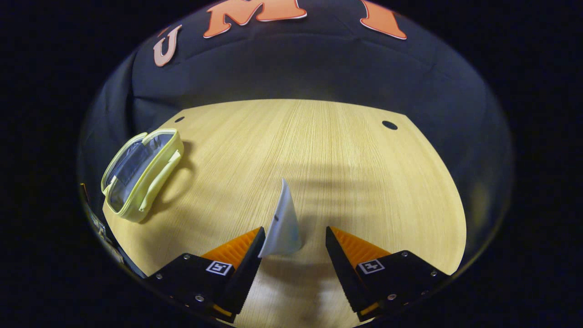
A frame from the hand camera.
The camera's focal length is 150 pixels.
Which is closer to where the photo was taken from, the point at x=251, y=83 or the point at x=388, y=82? Answer in a sentence. The point at x=388, y=82 is closer to the camera.
Could you estimate how far the point at x=345, y=252 is from the camera? Tell me briefly. About 9.2 cm.
In three-dimensional space, how far apart are the point at x=269, y=184 and the point at x=388, y=82? Tell me briefly. About 52.4 cm.
